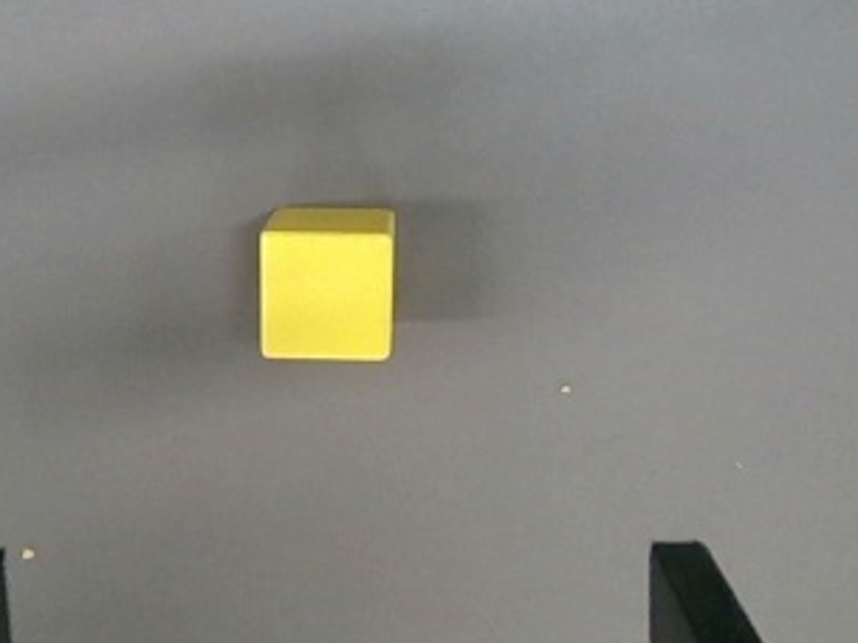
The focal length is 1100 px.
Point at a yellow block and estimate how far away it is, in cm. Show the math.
Position in the image: (328, 283)
Edge pixels: (327, 207), (327, 359)
Size in the image = 359 - 207 = 152 px
True size ≈ 6.0 cm
Distance = focal length * true size / size in the image = 1100 * 6.0 / 152 = 43.4 cm
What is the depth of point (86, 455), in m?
0.475
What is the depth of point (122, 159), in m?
0.455
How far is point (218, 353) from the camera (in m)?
0.467
